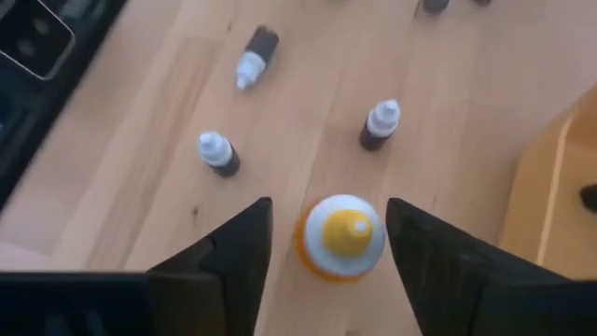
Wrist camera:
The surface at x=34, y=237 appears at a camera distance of 0.192 meters.
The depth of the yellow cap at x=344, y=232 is 0.093 meters.
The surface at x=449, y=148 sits 0.209 meters from the camera.
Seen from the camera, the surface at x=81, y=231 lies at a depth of 0.193 meters.
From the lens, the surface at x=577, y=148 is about 0.206 meters away.
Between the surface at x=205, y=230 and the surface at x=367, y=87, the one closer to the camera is the surface at x=205, y=230.
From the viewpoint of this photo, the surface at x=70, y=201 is 0.199 meters away.
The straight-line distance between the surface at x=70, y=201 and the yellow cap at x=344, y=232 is 0.196 meters.
